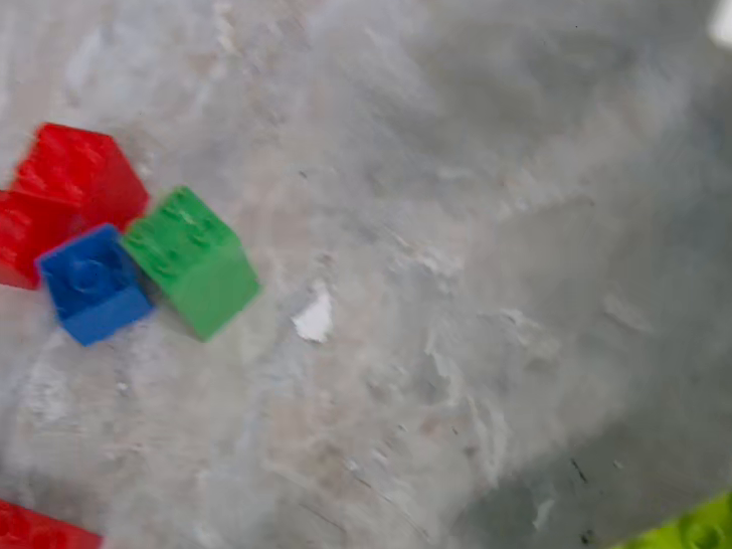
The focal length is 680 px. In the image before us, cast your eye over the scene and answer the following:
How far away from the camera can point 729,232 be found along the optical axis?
271 mm

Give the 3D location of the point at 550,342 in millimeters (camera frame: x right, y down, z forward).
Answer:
(71, 26, 257)

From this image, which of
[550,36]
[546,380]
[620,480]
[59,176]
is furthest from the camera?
[550,36]

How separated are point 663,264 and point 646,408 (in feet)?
0.190

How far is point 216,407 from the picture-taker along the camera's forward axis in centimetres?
26.1

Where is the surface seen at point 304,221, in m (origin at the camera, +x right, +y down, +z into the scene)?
(-0.026, -0.019, 0.297)

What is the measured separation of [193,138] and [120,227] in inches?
2.22

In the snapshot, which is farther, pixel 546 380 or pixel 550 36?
pixel 550 36

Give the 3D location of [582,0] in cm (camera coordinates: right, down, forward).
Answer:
(10.3, -11.9, 33.8)

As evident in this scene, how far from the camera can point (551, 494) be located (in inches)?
9.06

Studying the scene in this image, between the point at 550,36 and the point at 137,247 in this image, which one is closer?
the point at 137,247

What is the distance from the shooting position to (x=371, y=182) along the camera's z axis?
11.90 inches

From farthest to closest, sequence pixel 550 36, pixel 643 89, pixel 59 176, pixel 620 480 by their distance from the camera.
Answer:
pixel 550 36, pixel 643 89, pixel 59 176, pixel 620 480

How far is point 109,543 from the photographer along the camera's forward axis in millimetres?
240

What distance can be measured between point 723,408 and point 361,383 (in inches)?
5.26

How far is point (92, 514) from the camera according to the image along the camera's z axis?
247mm

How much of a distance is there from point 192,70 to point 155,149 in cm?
4.5

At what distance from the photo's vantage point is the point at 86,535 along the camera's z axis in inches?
9.04

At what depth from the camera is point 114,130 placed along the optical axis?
33.4 cm

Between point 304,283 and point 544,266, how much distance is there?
0.321 ft

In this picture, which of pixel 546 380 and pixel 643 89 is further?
pixel 643 89

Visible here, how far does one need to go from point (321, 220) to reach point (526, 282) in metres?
0.090

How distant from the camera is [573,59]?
12.65 inches
